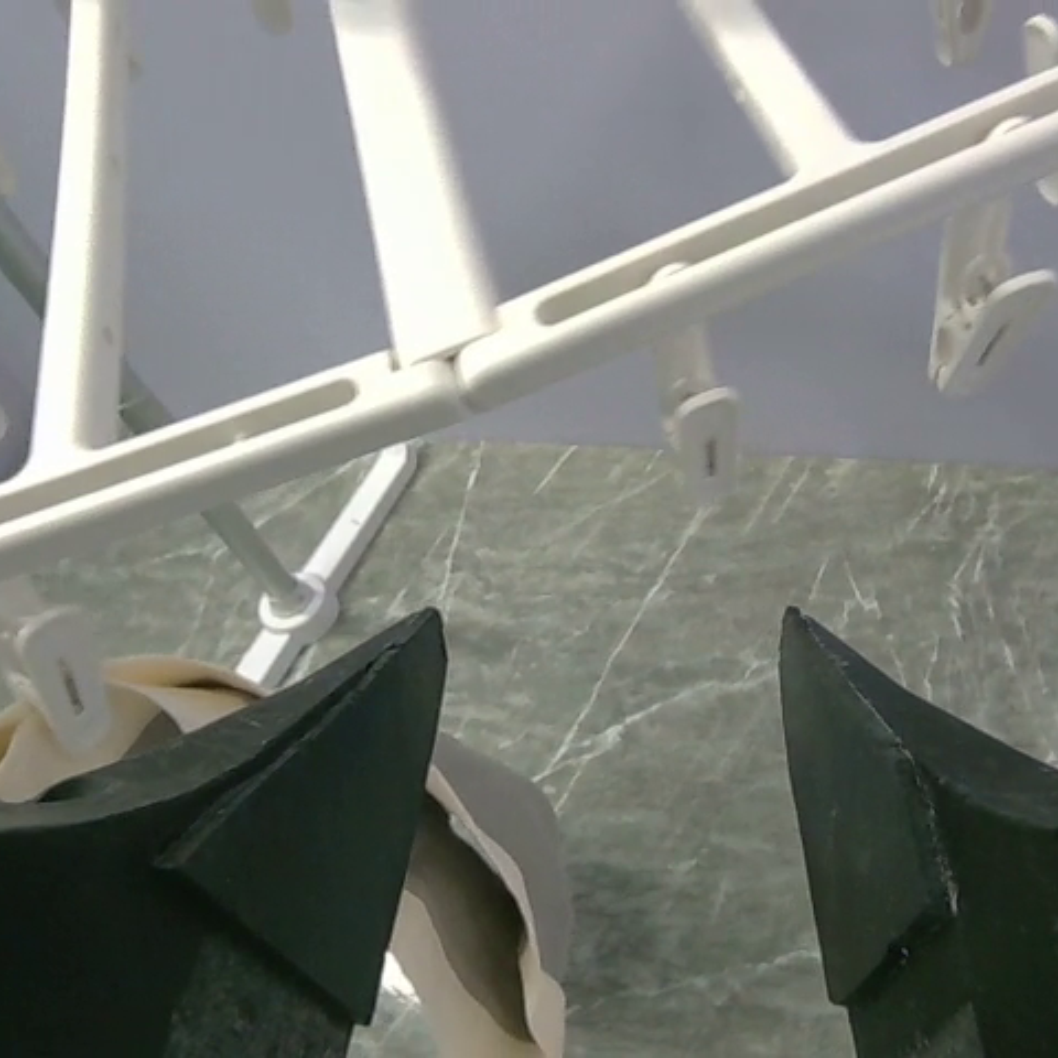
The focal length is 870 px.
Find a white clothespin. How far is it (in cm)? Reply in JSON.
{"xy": [986, 307], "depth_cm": 19.5}
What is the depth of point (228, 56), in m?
0.579
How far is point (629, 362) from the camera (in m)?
0.706
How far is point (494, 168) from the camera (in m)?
0.600
